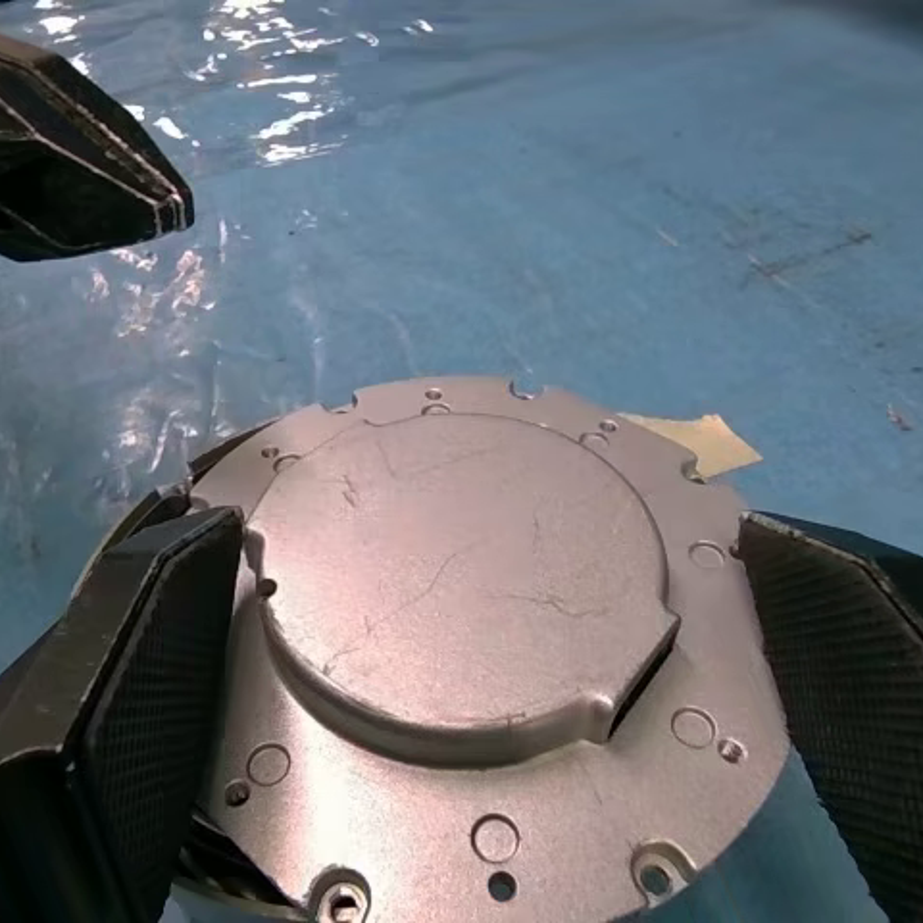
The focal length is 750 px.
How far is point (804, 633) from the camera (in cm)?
8.3
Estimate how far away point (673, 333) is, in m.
0.217
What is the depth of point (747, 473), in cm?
17.7
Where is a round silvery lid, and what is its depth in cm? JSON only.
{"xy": [506, 712], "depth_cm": 7.8}
